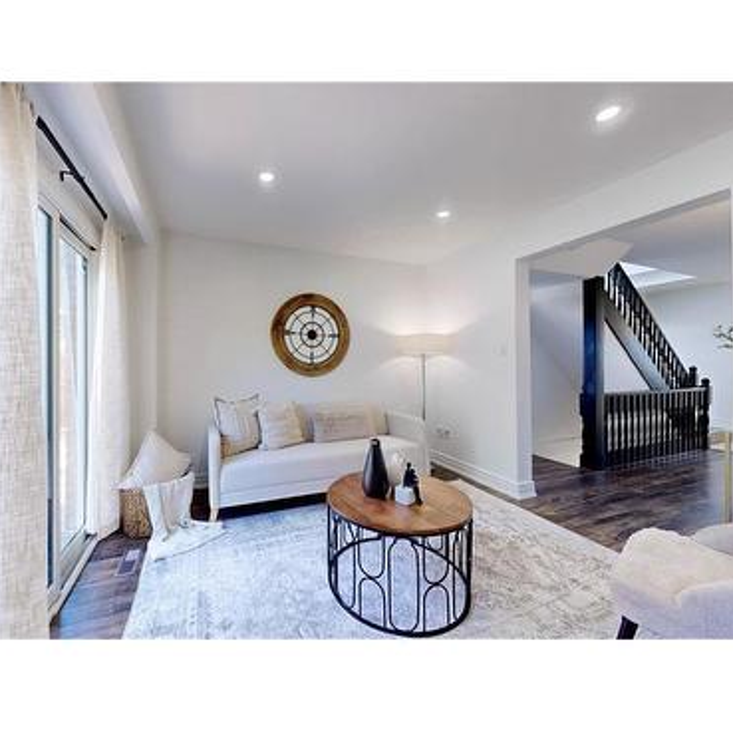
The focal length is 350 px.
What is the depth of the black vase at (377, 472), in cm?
187.4
